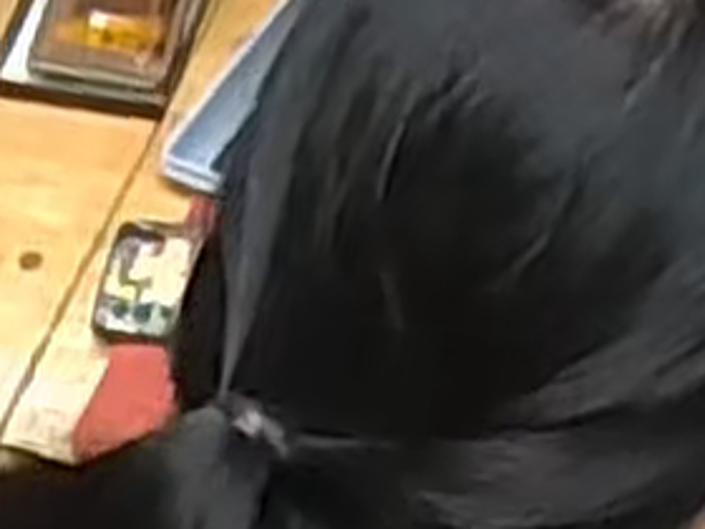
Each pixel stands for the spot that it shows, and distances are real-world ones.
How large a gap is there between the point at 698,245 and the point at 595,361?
34 millimetres

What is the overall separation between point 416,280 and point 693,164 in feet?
0.211

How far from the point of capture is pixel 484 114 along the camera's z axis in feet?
1.348

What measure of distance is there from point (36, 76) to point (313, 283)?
0.626m

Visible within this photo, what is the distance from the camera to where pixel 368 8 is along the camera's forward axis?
0.438 metres

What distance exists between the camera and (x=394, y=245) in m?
0.415

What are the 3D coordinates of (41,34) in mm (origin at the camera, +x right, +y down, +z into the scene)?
(-160, -120, 1029)

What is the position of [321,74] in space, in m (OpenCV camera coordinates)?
(-0.007, -0.043, 0.437)

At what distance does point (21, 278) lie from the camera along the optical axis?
0.964m

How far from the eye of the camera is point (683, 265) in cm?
41.0

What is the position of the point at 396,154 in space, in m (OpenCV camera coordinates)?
(0.010, -0.023, 0.415)

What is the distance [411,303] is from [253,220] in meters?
0.050

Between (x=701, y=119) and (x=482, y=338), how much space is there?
2.62 inches

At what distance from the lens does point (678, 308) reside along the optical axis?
0.413 metres

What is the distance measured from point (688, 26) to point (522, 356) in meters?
0.080

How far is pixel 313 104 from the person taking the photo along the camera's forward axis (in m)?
0.434

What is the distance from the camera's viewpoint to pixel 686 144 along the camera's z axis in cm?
40.6

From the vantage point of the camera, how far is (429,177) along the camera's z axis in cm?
41.2
